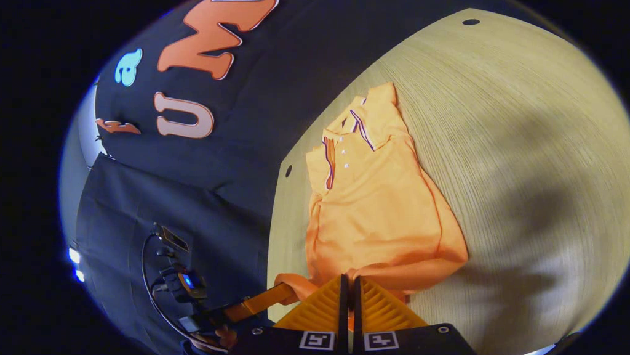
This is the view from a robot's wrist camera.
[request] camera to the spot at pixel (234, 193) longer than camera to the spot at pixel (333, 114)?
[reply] Yes.
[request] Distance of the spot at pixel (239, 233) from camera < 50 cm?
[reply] No.
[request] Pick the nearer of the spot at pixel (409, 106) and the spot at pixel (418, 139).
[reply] The spot at pixel (418, 139).
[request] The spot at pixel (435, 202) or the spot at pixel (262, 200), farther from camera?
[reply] The spot at pixel (262, 200).
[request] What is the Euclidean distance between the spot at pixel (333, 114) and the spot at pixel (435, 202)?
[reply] 49.8 cm.
